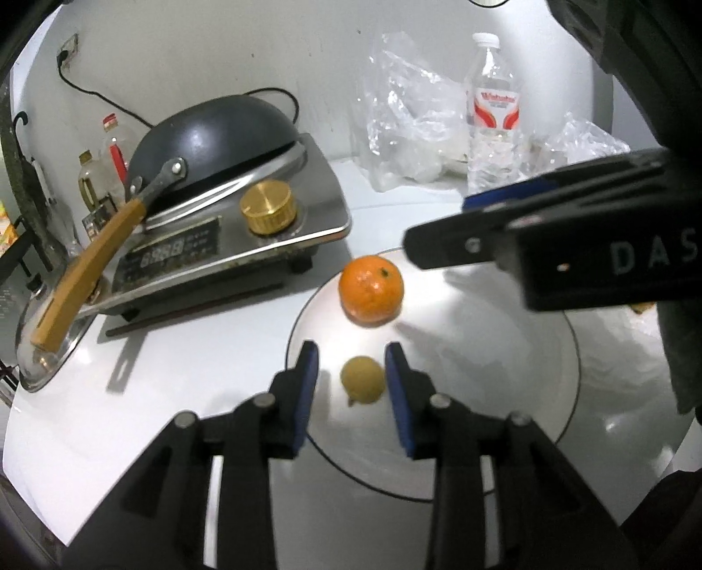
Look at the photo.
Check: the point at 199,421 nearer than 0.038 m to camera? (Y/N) N
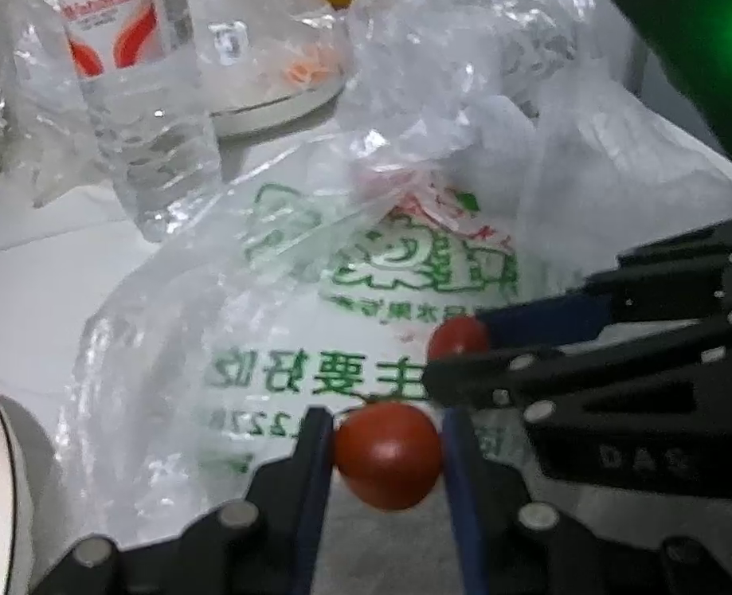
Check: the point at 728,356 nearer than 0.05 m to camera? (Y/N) N
